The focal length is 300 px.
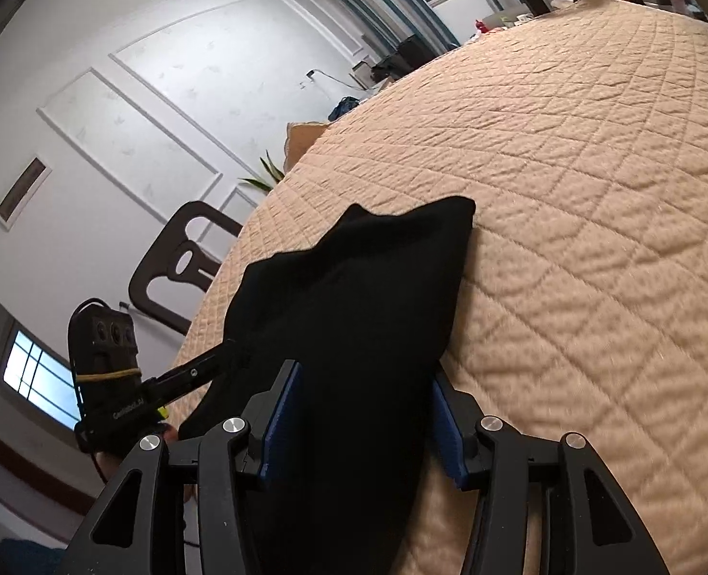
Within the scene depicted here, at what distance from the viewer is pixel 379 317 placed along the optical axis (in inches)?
5.46

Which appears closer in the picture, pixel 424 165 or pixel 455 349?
pixel 455 349

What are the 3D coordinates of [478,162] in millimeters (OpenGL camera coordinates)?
(87, 88, -182)

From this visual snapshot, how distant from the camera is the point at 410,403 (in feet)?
0.35

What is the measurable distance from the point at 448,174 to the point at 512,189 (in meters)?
0.06

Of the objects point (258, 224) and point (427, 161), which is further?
point (258, 224)

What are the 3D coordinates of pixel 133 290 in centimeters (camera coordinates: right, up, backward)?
(-60.1, -0.5, -64.4)

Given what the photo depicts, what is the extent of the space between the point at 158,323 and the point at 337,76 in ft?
9.32

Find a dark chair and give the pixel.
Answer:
[178, 268]

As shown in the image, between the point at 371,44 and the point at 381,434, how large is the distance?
4.63 meters

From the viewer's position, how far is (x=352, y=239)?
0.18 metres

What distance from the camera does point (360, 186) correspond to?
294mm

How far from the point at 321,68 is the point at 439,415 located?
3271 millimetres

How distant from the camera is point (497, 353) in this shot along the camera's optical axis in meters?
0.10

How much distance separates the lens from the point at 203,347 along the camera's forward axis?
1.215 ft

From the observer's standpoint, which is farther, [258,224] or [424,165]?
[258,224]

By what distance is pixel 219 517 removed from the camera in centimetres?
4.3

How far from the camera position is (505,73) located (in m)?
0.24
